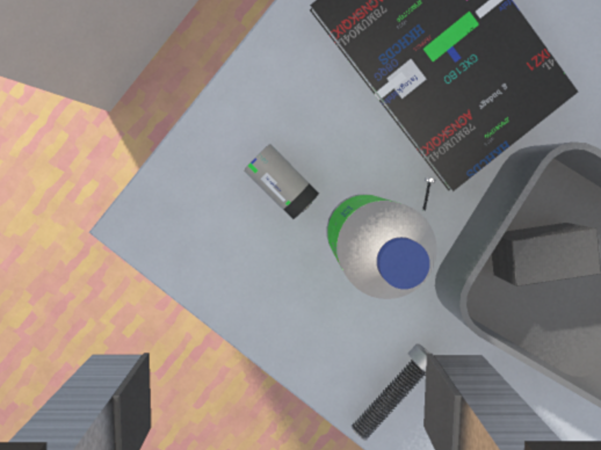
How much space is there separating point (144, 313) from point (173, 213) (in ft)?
3.351

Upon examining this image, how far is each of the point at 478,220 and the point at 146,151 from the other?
109.1 centimetres

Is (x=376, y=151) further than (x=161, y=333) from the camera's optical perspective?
No

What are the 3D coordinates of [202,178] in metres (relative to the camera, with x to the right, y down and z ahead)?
(-0.088, -0.042, 0.526)

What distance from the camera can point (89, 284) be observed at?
147.2cm

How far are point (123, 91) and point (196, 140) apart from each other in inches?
38.54

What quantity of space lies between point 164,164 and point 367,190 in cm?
18.4

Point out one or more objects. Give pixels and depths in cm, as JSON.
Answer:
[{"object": "bolt", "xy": [427, 191], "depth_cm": 52.6}, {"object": "battery", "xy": [281, 181], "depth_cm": 49.5}, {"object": "bottle", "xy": [375, 244], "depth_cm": 37.0}, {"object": "box", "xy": [547, 254], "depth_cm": 48.0}, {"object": "book", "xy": [444, 57], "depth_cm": 50.5}, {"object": "bin", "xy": [585, 314], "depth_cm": 54.3}]

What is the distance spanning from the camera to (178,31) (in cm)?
141.9

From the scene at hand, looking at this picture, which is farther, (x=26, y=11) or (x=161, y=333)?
(x=161, y=333)

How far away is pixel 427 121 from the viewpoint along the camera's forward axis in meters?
0.509

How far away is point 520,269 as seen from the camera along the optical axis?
0.481 meters

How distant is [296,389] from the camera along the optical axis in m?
0.546

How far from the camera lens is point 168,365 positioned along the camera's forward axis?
149.6 cm

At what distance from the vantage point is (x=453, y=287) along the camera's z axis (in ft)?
1.584

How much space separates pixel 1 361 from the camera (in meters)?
1.485

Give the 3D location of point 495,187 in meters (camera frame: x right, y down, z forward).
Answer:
(0.172, -0.033, 0.514)
